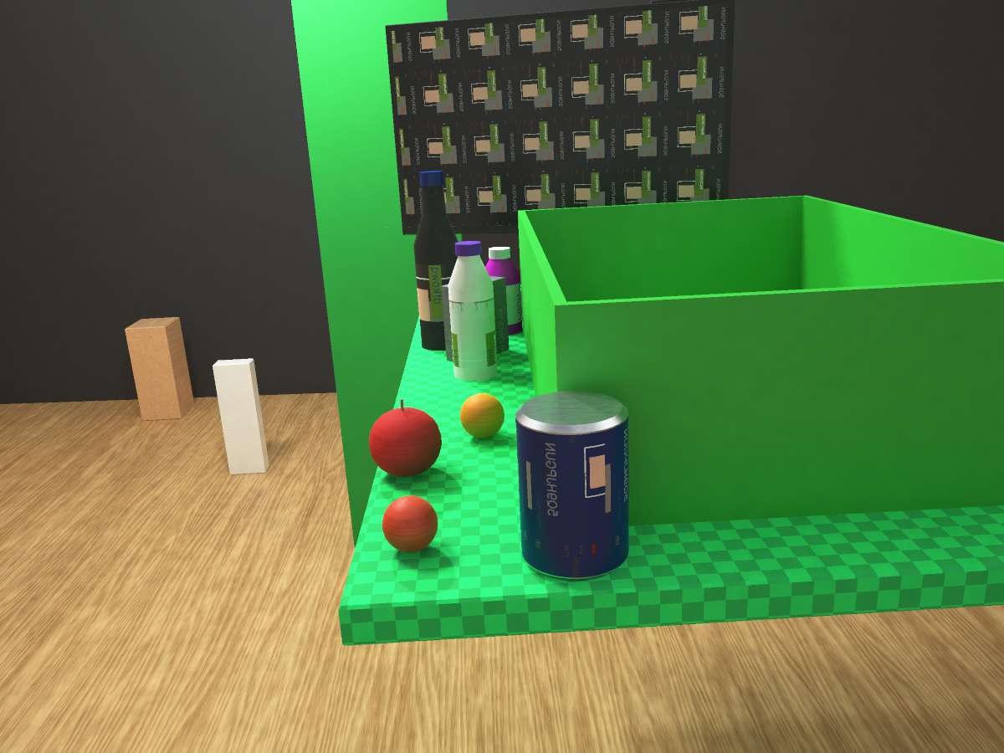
Query: Which of the two, point (735,355) or the bottle at (433,259), is further from the camera? Reply in plain English.
Result: The bottle at (433,259) is the farther one.
Query: Report the point-to-point distance between the bottle at (433,259) and the monitor at (563,110). Reply in plain English.
Result: The distance is about 33.2 cm.
Query: I'd like the distance from the camera to the ball at (482,415). Reply in plain English.
Result: Estimated at 76.8 cm.
Query: The ball at (482,415) is how far from point (983,381)? Reply in plain English.
Result: roughly 40.6 cm
